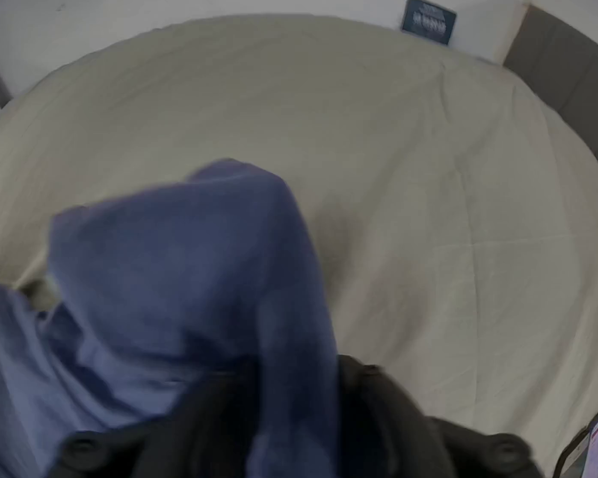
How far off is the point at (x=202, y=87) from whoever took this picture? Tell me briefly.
It's roughly 19.7 centimeters from the lens.
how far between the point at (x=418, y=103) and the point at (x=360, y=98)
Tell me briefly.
roughly 5.7 centimeters
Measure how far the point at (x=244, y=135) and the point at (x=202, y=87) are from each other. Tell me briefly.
Around 9.5 centimeters.
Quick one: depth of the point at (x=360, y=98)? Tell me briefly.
About 18.0 centimeters from the camera.
